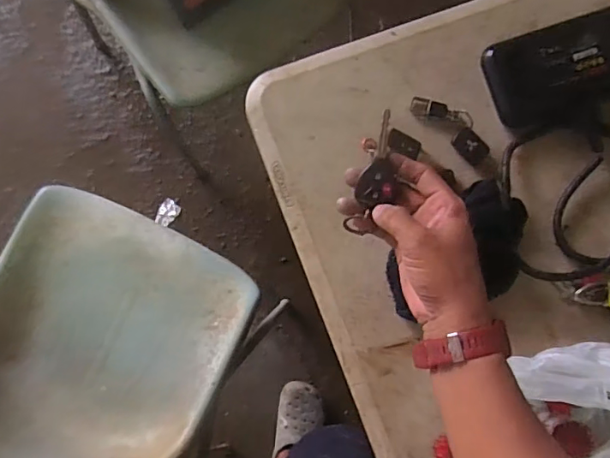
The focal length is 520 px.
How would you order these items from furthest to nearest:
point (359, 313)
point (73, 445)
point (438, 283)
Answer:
point (73, 445)
point (359, 313)
point (438, 283)

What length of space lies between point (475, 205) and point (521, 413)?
13.38 inches

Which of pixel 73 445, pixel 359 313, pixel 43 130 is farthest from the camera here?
pixel 43 130

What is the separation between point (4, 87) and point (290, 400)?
3.555ft

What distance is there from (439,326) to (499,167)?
0.327 m

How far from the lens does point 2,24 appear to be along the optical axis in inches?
57.18

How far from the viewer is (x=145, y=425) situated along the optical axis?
87.5 centimetres

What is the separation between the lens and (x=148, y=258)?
0.974m

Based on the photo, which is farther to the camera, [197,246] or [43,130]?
[43,130]

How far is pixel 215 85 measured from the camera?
3.427 feet

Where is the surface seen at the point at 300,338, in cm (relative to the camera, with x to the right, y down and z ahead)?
(-1.1, 30.5, 141.0)

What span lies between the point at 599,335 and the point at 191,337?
2.196ft

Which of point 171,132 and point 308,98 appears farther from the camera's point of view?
point 171,132

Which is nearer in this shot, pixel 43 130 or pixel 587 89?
pixel 587 89

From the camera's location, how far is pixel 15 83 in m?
1.409

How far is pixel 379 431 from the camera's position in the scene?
61.9cm

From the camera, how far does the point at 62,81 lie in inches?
54.19

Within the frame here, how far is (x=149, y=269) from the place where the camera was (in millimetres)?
972

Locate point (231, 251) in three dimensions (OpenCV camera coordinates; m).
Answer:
(-0.197, 0.065, 1.423)

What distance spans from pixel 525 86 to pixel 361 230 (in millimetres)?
337

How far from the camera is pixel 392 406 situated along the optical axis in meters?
0.618

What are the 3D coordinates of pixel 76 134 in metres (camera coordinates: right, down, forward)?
(-0.571, -0.232, 1.362)

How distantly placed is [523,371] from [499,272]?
13.5 cm
